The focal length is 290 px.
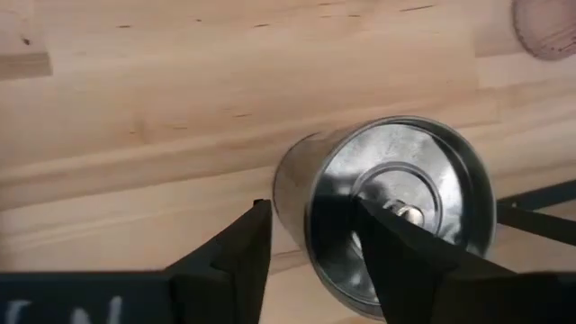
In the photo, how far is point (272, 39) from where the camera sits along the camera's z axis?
18.1 cm

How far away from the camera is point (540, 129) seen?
0.223 m

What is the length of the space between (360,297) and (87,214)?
0.156 metres

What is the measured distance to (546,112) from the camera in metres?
0.223

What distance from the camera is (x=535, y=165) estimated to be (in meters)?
0.223

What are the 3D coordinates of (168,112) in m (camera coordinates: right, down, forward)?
(-0.072, -0.031, 0.172)

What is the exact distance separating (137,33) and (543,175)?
304 mm

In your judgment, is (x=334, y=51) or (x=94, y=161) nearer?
(x=94, y=161)

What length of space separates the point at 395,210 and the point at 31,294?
102 millimetres

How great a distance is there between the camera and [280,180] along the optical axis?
17.3 centimetres

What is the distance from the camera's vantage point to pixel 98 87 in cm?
16.5

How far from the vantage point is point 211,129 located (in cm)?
17.7

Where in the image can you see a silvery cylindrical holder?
(396, 207)

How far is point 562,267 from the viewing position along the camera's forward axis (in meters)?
0.233

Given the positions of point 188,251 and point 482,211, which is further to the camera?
point 188,251

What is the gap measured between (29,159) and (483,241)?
23.2 centimetres

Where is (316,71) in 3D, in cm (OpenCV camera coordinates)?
(1.7, -6.0, 18.7)

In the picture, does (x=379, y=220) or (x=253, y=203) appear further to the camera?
(x=253, y=203)
